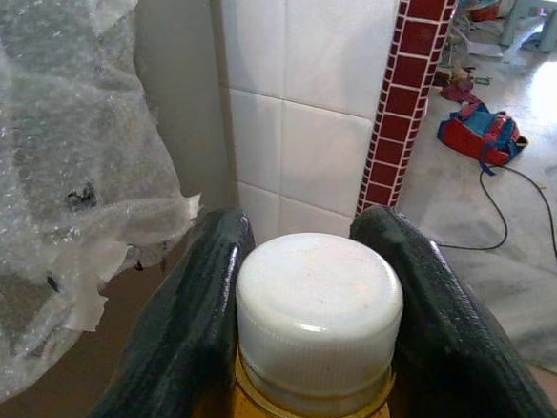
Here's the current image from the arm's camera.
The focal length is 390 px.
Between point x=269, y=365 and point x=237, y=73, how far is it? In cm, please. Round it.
69cm
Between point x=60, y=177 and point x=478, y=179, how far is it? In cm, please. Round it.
125cm
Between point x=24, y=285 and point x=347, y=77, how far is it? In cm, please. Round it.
52cm
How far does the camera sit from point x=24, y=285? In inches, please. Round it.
12in
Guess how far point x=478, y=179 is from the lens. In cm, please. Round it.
124cm
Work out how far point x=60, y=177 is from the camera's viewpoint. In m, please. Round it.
0.28m
